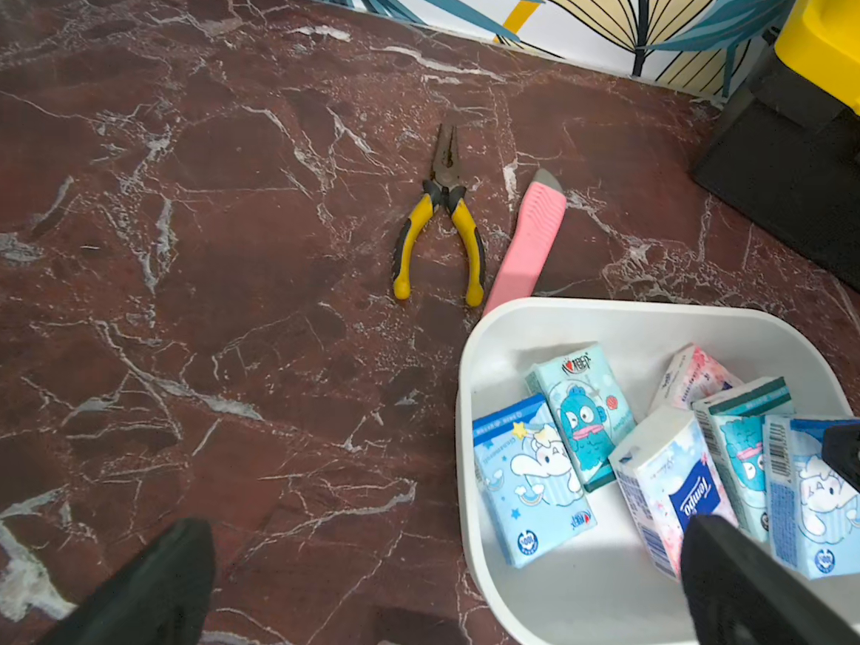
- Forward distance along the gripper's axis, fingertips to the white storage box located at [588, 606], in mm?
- 100 millimeters in the pointing direction.
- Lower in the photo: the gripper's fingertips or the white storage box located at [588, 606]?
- The white storage box located at [588, 606] is lower in the photo.
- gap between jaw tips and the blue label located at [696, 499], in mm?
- Something like 241 millimeters.
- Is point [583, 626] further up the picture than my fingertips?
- No.
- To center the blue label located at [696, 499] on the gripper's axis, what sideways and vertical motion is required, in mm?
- Move the gripper 139 millimeters right and 151 millimeters down.
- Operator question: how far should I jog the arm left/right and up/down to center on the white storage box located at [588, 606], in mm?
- Adjust 78 millimeters right and 197 millimeters down.
